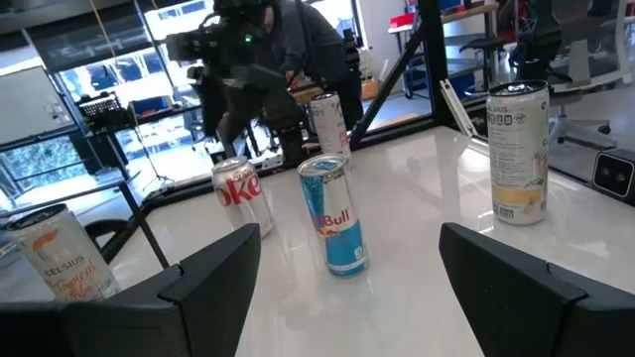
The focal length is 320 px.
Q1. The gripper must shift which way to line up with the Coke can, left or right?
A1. left

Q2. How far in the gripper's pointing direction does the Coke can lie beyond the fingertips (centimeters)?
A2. approx. 33.0 centimetres

